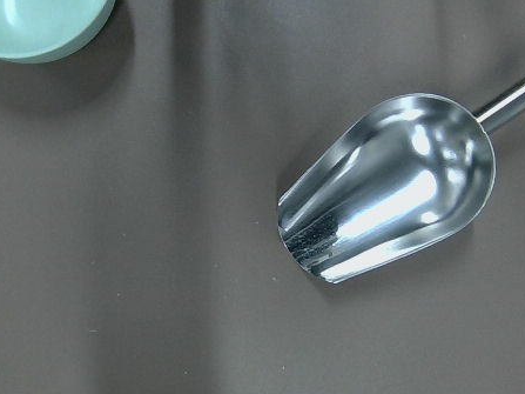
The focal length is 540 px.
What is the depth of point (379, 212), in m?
0.371
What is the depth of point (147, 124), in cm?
41.0
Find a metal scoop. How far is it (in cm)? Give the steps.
Position in the image: (406, 178)
Edge pixels: (423, 94), (480, 209)
Apparent size = √((480 − 423)² + (209 − 94)²) = 128 px
Real size ≈ 8.6 cm
Distance from the camera = focal length × real size ÷ apparent size = 540 × 8.6 ÷ 128 = 36.3 cm
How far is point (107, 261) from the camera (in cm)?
40.4
